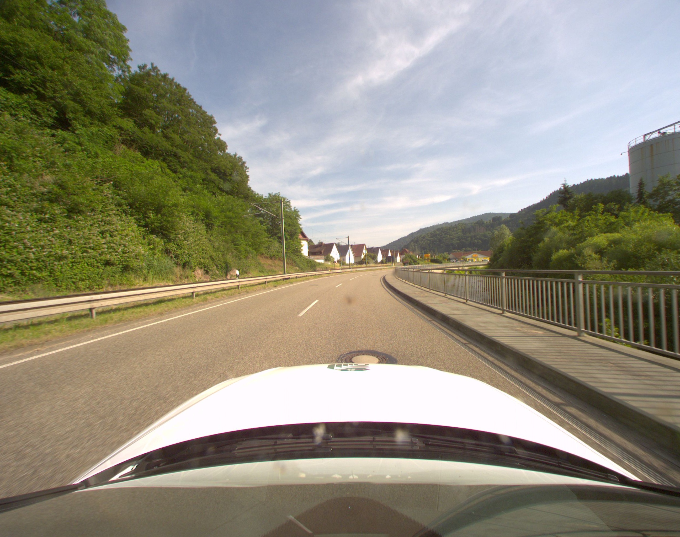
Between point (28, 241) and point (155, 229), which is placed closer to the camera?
point (28, 241)

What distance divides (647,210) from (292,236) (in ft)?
173

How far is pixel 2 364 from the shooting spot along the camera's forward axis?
404 centimetres

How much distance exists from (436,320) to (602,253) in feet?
90.5

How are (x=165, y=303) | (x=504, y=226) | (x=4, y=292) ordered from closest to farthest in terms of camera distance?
(x=165, y=303)
(x=4, y=292)
(x=504, y=226)

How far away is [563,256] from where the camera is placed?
1029 inches

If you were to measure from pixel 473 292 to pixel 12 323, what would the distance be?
12.1 m

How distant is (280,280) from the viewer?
2199 cm

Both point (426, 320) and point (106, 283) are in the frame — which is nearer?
point (426, 320)

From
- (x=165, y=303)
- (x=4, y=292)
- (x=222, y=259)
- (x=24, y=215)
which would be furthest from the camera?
(x=222, y=259)

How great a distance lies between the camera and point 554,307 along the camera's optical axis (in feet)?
17.1

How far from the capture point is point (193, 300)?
396 inches

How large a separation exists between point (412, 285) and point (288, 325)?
12.2m

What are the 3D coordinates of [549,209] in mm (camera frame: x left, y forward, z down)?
(-29367, 36486, -8104)

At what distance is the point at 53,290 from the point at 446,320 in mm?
17430

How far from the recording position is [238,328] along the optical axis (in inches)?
252

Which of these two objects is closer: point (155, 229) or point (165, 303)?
point (165, 303)

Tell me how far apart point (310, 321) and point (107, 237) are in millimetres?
15871

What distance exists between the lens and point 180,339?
5365 mm

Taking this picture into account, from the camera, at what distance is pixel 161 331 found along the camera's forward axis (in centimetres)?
609

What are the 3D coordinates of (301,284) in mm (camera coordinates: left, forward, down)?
(3679, 21739, 1511)

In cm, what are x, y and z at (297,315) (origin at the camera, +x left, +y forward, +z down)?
(149, 811, 151)

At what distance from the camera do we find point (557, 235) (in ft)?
103
